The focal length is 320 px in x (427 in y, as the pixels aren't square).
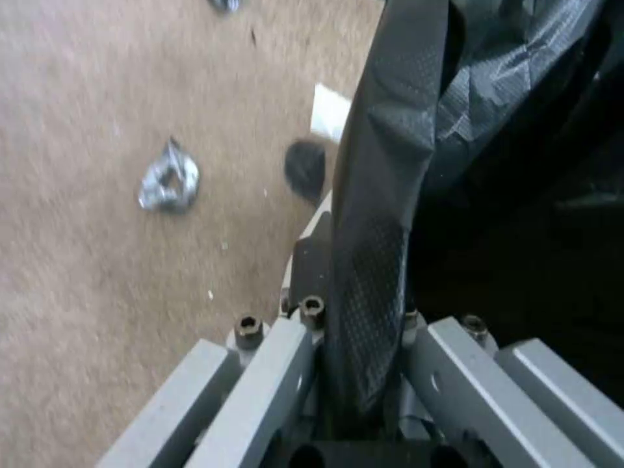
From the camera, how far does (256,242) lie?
35.1 cm

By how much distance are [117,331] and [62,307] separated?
49 millimetres

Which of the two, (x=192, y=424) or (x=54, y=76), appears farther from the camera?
(x=54, y=76)

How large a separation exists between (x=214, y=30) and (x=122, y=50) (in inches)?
4.00

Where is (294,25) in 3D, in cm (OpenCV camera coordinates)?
(-2.3, -20.8, 41.8)

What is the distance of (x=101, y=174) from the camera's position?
0.312 metres

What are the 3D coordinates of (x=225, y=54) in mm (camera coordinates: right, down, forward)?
(-103, -163, 377)

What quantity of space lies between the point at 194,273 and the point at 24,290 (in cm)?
14.3

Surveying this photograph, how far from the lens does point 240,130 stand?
36.7 centimetres

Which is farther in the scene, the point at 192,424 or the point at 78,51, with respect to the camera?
the point at 78,51

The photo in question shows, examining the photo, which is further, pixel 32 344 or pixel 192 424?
pixel 32 344

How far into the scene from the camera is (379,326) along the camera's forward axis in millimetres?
91

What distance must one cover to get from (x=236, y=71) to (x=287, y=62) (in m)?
0.067

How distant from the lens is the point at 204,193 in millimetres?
340

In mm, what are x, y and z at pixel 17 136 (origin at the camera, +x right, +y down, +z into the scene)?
(-276, -71, 296)

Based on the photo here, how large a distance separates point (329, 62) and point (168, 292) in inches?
11.59

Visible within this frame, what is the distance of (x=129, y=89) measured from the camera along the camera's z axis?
334 mm

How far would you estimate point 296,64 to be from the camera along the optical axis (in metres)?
0.408

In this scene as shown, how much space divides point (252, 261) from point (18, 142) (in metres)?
0.233

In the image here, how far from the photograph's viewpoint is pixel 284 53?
1.330 ft

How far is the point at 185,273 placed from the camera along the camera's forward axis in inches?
12.66
